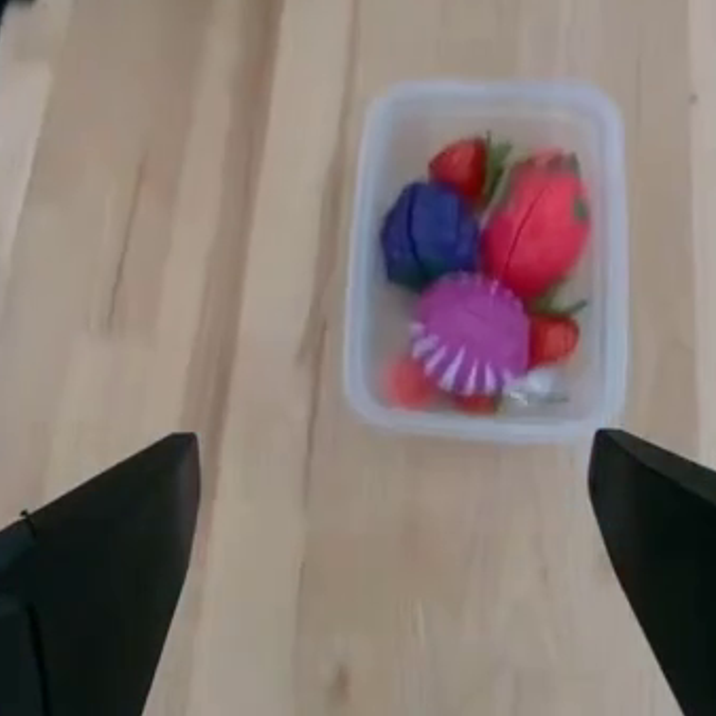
I need to point straight at the strawberry at x=467, y=162. How much left/right, how much up/down, in millimetres? Roughly is fine. Digits only. Positive means right and down. Answer: (60, -19)
Tell me the along-axis distance from the gripper's tips to the strawberry at x=467, y=162. Measure in millimetres. Roughly is fine. Digits only. Answer: 263
